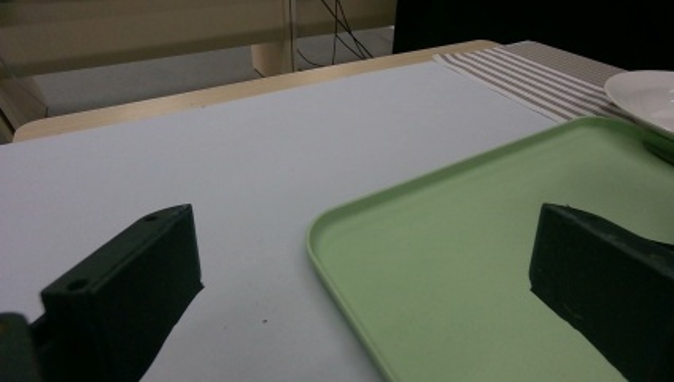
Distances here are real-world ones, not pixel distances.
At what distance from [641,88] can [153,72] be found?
2345mm

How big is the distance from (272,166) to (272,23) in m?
1.453

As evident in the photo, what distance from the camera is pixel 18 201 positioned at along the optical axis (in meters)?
0.275

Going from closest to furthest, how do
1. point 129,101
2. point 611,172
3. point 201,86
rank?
point 611,172
point 129,101
point 201,86

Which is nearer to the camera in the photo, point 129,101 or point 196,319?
point 196,319

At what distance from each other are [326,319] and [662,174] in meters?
0.347

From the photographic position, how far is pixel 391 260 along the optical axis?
9.34 inches

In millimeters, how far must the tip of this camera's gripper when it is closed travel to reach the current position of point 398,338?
114

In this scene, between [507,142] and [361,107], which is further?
[361,107]

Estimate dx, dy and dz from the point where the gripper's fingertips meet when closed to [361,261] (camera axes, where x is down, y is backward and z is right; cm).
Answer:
(4.0, -12.1, 0.7)

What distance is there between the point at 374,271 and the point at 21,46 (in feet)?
5.194

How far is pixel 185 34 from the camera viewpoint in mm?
1402

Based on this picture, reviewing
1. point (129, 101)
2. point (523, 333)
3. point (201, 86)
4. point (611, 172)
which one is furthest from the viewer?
point (201, 86)

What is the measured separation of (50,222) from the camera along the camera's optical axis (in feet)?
0.849

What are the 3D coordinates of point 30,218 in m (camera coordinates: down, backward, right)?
(0.021, -0.261, -0.234)

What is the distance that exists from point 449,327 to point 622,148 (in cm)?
30.1

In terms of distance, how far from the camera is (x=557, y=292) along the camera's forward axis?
0.288 ft

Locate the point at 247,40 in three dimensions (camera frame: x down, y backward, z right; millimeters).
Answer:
(-674, -1539, -403)

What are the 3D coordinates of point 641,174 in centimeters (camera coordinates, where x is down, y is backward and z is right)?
(-1.6, -32.2, 28.6)

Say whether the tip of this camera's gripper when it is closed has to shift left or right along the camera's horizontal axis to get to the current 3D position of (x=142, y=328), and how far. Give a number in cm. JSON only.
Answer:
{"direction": "left", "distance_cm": 4.8}

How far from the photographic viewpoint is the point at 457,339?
7.66 inches

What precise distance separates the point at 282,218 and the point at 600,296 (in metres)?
0.216

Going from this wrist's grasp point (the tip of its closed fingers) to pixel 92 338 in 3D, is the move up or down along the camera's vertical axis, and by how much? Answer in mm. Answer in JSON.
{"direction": "down", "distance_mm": 17}

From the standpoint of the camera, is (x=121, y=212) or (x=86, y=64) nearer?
(x=121, y=212)

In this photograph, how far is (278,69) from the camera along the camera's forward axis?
6.160 feet

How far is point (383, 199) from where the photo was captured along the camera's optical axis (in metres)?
0.278

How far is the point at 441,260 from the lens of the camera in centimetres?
23.9
